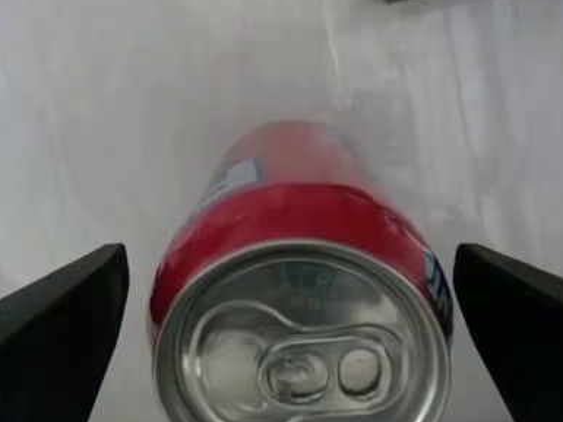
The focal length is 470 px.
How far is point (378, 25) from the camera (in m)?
0.18
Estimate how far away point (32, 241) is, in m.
0.22
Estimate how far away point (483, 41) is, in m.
0.18
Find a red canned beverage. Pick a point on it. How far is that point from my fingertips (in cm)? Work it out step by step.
Where the fingertips would meet: pixel (297, 269), depth ≈ 10.9 cm
Red canned beverage: pixel (300, 305), depth ≈ 8.7 cm
Ahead = object depth − fingertip depth = 8.7 − 10.9 = -2.2 cm
Right of the fingertips ≈ -0.2 cm
Down from the fingertips ≈ 0.3 cm
Straight-line distance = √(ahead² + right² + down²) = √((-2.2)² + (-0.2)² + 0.3²) = 2.2 cm
